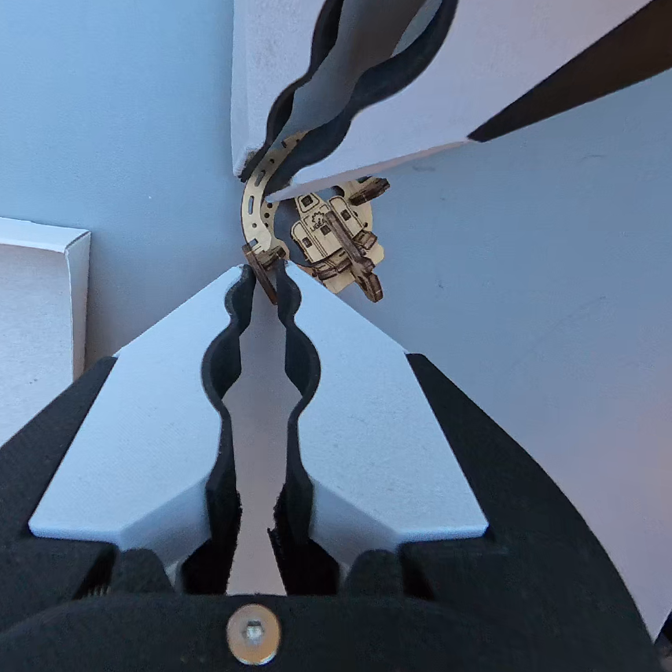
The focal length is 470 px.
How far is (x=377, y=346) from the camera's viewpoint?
0.330 ft

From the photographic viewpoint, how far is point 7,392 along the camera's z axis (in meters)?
0.155

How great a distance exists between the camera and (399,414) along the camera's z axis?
0.280 ft

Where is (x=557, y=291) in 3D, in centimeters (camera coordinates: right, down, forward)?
(8.8, -2.0, 20.8)

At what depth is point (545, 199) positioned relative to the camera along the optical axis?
191mm

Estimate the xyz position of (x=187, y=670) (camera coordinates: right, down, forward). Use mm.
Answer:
(-16, 34, 48)

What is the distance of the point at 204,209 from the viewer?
0.505ft

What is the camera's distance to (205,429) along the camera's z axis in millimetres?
78

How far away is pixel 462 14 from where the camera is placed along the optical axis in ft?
0.285

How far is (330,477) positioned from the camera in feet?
0.240

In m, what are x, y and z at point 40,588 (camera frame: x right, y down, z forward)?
(-0.037, 0.031, 0.055)

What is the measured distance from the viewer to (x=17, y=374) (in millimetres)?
154
